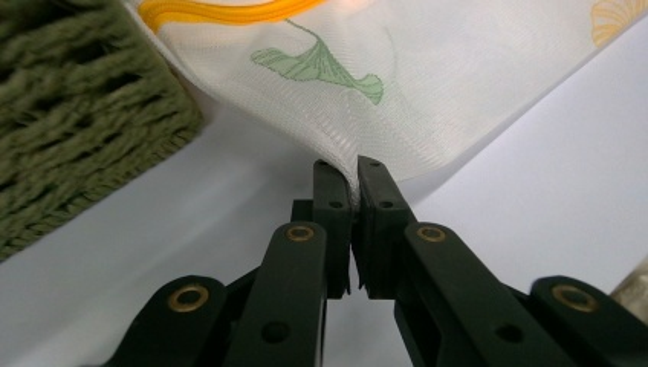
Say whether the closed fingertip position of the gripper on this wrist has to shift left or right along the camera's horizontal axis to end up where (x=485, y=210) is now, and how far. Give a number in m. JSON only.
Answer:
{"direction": "right", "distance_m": 0.055}

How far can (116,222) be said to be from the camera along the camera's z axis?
119 mm

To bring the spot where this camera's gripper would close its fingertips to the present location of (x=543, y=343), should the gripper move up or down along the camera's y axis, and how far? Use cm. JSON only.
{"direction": "down", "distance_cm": 2.0}

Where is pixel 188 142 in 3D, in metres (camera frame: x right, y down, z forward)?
(-0.051, -0.015, 0.125)

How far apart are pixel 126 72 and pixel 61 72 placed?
0.042 feet

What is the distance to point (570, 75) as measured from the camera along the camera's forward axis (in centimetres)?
14.9

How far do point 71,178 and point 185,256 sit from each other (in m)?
0.043

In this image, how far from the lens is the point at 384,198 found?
3.23 inches

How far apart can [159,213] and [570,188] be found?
165mm

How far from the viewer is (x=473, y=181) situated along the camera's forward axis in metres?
0.134

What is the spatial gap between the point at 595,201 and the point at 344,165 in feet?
0.377

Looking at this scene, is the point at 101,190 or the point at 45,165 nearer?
the point at 45,165

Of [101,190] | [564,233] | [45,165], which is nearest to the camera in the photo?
[45,165]

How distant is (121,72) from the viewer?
0.078 metres

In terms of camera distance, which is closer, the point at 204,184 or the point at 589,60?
the point at 204,184

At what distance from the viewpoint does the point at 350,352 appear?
0.117 m

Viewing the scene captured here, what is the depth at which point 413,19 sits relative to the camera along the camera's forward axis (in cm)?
13.7

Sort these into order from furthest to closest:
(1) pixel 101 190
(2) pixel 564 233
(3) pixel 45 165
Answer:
1. (2) pixel 564 233
2. (1) pixel 101 190
3. (3) pixel 45 165

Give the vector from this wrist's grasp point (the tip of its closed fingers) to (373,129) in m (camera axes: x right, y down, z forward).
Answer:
(0.008, -0.021, 0.006)

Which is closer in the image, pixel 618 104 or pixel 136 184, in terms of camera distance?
pixel 136 184

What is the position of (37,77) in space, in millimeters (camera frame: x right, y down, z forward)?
(-58, -22, 67)

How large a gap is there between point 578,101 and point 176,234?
178 millimetres

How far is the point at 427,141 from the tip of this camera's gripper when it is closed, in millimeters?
36

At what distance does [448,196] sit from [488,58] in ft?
0.207

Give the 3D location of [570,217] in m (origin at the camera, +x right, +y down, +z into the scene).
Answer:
(0.101, 0.014, 0.135)

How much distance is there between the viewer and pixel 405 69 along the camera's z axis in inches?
5.11

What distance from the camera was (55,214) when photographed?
10.7cm
